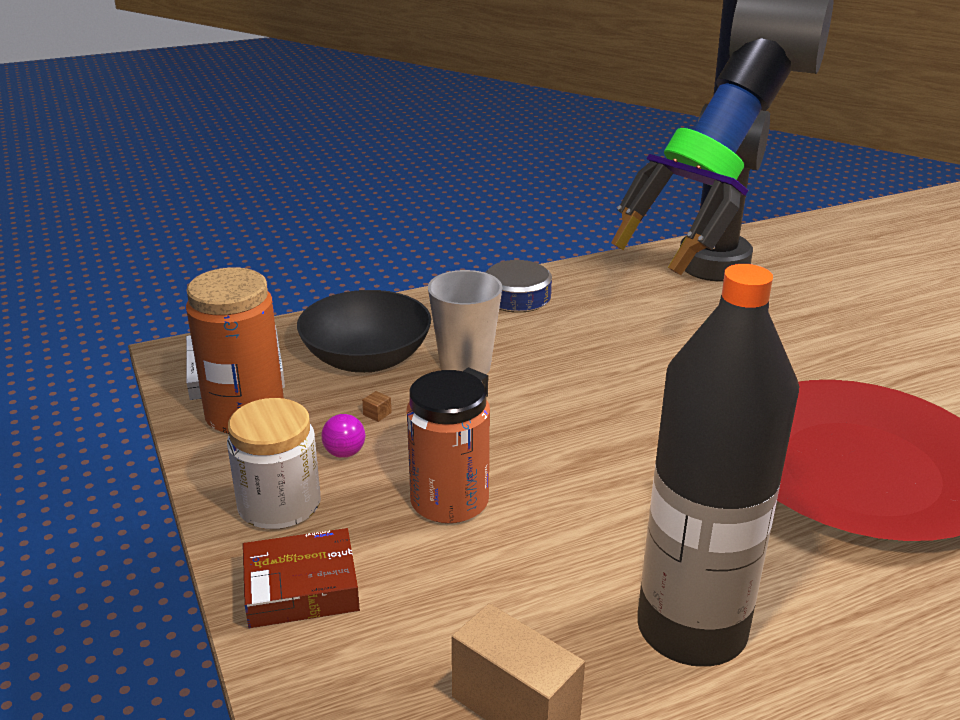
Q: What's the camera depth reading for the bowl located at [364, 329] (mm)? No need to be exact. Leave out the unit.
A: 1180
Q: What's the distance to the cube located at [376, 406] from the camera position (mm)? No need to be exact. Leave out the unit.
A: 1024
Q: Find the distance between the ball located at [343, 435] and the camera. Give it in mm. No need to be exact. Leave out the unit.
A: 956
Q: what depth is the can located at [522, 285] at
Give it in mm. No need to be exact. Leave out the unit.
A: 1222
